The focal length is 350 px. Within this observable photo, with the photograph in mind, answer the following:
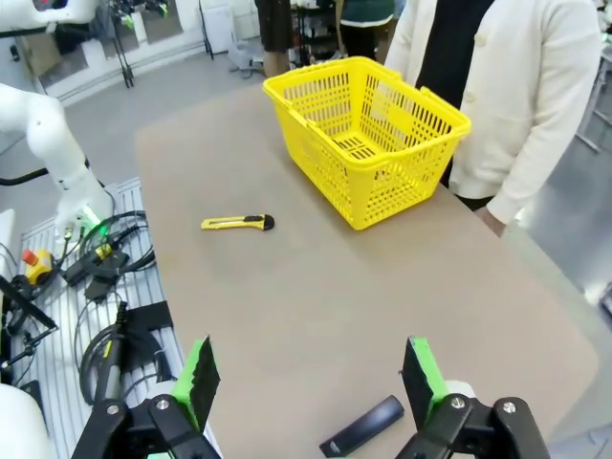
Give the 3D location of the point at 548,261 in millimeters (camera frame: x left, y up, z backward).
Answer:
(-1359, -135, -1612)

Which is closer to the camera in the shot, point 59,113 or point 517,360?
point 517,360

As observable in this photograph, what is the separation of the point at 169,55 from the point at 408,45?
155.18 inches

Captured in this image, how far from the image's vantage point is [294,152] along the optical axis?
716mm

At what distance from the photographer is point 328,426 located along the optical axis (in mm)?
417

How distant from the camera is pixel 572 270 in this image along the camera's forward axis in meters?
1.558

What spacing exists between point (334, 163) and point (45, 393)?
79.7 centimetres

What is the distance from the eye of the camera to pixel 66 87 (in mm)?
3232

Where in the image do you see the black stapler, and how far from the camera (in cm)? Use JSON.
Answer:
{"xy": [360, 426], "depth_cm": 37.3}

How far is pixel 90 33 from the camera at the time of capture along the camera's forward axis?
2.945m

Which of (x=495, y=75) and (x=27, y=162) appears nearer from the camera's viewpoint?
(x=495, y=75)

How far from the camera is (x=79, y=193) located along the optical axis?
2.608 ft

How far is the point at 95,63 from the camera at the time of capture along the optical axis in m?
3.241

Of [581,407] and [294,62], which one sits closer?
[581,407]

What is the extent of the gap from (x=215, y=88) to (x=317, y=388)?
321.3 centimetres

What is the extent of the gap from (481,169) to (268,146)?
0.505 m

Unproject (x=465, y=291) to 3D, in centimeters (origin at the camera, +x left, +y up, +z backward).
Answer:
(-26.5, -9.0, -53.3)

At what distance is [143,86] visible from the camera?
11.004ft
